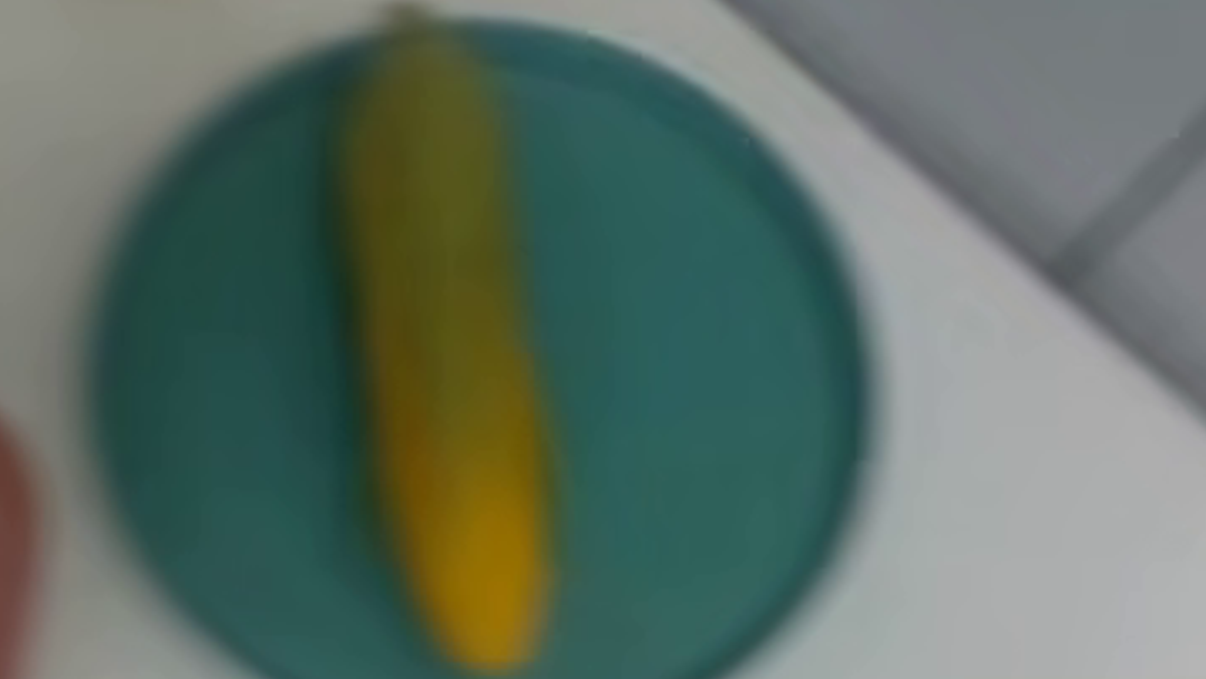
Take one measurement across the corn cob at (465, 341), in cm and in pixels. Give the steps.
True span ≈ 4.7 cm
Opposite edges: (361, 356), (524, 334)
Apparent span = √((524 - 361)² + (356 - 334)²) = 164 px
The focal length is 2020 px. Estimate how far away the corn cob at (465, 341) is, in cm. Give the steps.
Depth = focal length × true span / apparent span = 2020 × 4.7 / 164 = 57.9 cm
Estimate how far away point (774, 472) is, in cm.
58.9
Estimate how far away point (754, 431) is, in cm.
59.2
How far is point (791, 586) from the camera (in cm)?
57.7
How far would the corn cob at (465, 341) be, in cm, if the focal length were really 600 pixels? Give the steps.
Depth = focal length × true span / apparent span = 600 × 4.7 / 164 = 17.2 cm
